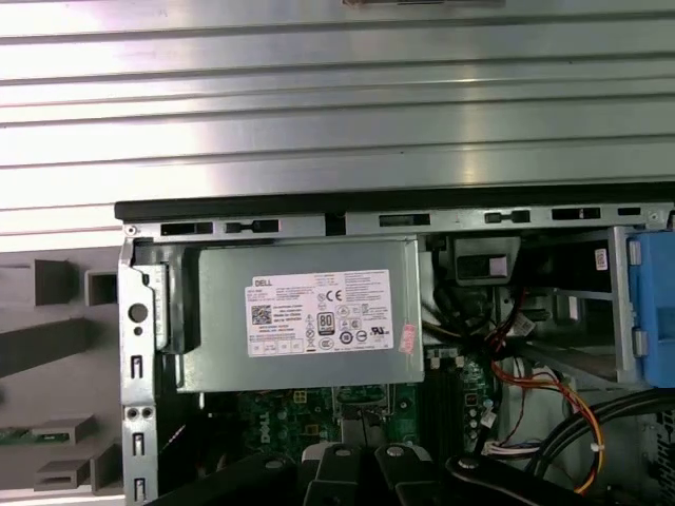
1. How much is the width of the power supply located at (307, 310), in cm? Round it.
8 centimetres
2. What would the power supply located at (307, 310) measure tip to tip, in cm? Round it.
12 centimetres
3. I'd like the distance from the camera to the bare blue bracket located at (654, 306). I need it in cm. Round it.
21 centimetres
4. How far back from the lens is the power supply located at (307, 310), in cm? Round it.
22 centimetres
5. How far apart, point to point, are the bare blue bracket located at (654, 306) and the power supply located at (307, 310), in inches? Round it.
7 inches
